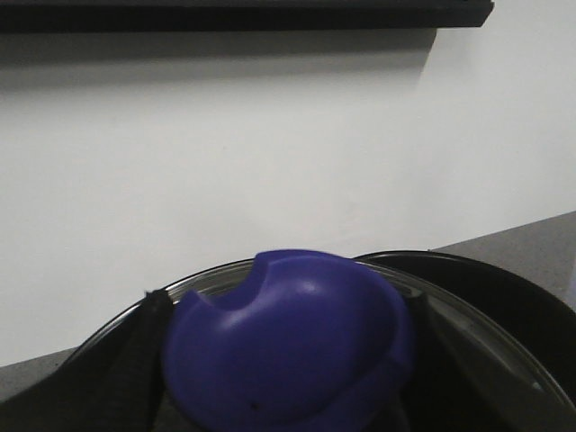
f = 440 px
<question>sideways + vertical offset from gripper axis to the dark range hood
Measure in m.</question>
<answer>0.174 to the left, then 0.081 up</answer>
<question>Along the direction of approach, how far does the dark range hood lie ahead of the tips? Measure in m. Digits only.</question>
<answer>0.225</answer>
